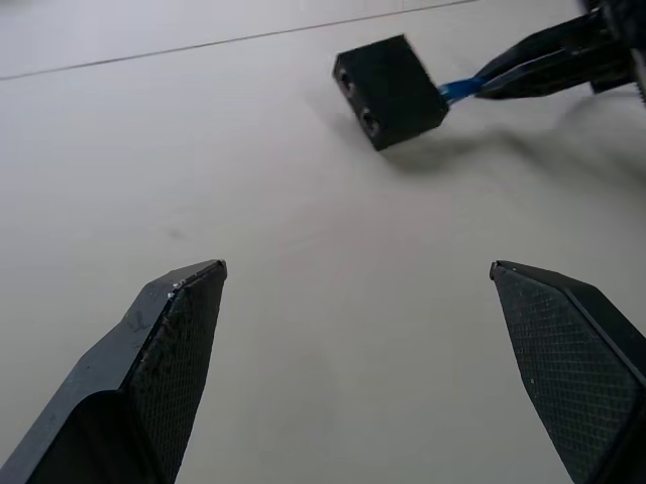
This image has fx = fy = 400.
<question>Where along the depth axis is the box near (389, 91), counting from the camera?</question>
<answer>22.3cm</answer>
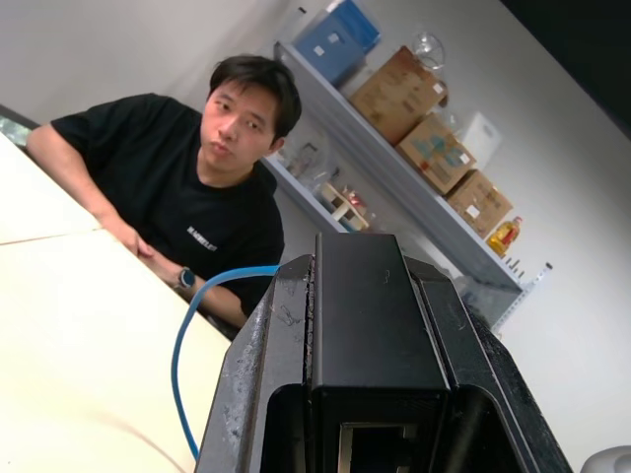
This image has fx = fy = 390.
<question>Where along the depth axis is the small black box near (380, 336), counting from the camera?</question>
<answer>6.2cm</answer>
